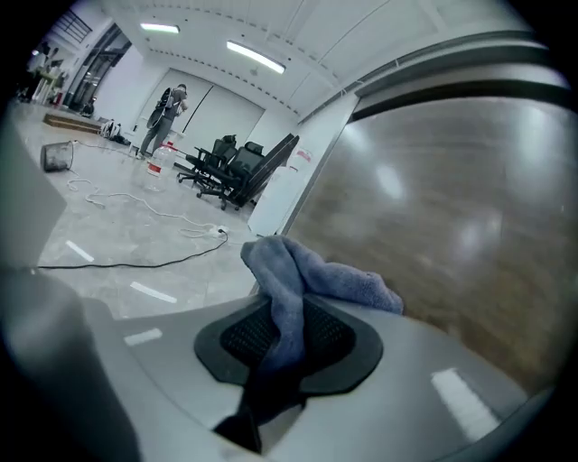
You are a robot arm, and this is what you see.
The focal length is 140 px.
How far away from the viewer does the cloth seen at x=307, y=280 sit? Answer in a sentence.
In camera coordinates, the cloth seen at x=307, y=280 has a depth of 0.102 m.
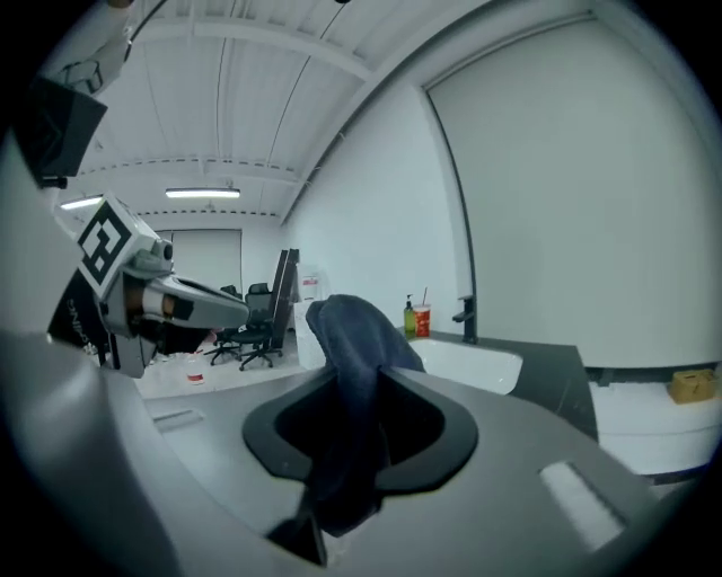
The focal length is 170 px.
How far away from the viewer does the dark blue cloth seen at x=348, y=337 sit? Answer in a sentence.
In camera coordinates, the dark blue cloth seen at x=348, y=337 has a depth of 0.103 m.
